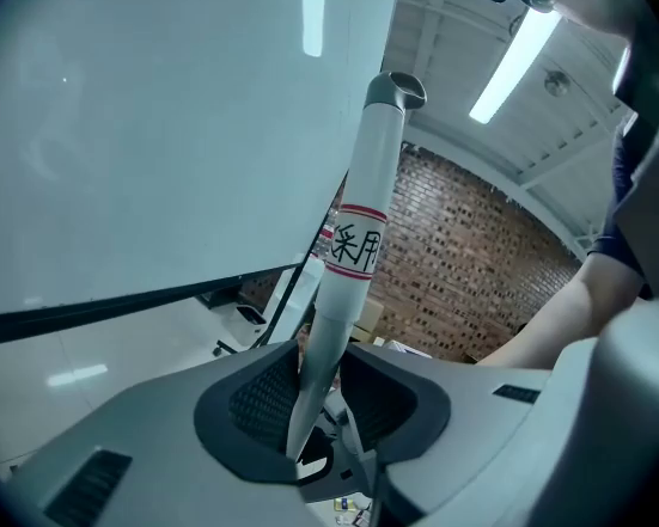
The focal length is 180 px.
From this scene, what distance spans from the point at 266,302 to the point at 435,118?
275.9 cm

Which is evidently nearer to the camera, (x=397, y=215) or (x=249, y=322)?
(x=249, y=322)

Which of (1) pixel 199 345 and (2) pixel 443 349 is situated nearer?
(1) pixel 199 345

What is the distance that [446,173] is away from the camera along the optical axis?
158.5 centimetres

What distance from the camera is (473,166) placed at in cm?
154.1

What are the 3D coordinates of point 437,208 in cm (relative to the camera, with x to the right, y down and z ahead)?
(107.8, -52.9, 160.6)

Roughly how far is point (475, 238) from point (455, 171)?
2.417ft

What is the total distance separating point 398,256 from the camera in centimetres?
165.4

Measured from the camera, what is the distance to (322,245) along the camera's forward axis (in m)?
1.426

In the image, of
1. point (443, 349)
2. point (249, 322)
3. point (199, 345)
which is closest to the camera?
point (199, 345)

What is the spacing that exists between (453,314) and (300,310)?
1.479 meters

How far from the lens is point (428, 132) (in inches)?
62.71

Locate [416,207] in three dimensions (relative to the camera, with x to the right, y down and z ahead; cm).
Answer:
(86.3, -53.9, 162.9)

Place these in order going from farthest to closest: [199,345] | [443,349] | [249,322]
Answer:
[443,349] > [249,322] > [199,345]

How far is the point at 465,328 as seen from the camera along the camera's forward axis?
1.578m

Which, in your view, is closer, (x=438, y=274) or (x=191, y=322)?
(x=191, y=322)

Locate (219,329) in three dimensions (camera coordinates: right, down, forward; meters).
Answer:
(-0.890, 0.557, 1.299)

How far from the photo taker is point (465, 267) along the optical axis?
62.13 inches

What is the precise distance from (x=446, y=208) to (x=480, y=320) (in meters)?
1.212

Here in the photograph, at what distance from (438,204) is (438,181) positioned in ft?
0.866

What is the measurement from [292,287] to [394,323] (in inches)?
44.92

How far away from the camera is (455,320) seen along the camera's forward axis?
62.71 inches

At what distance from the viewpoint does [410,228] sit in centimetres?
163.9
